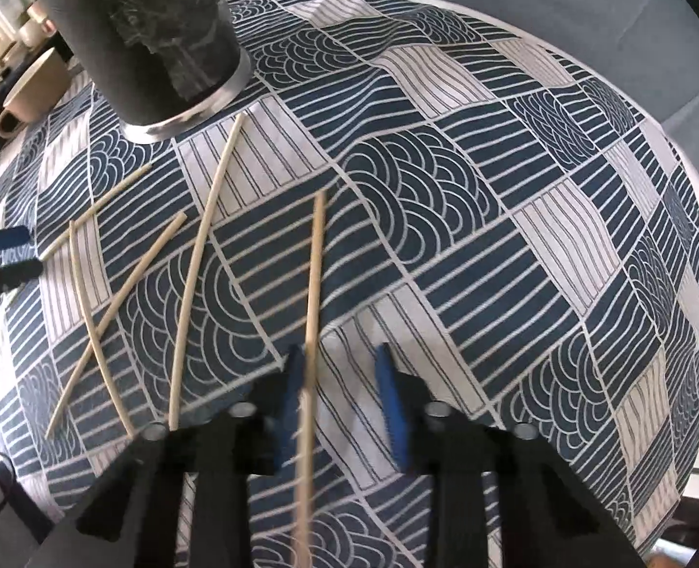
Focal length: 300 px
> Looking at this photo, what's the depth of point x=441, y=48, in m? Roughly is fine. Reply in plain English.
From where the picture was taken, point x=441, y=48 is about 0.19 meters away.
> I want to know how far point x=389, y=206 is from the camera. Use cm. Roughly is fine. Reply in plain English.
The estimated depth of point x=389, y=206 from the camera is 15 centimeters.
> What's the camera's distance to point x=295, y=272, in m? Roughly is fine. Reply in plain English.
Point x=295, y=272 is at a depth of 0.14 meters.
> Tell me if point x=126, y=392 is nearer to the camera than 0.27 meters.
Yes.
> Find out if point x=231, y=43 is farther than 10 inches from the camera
No.
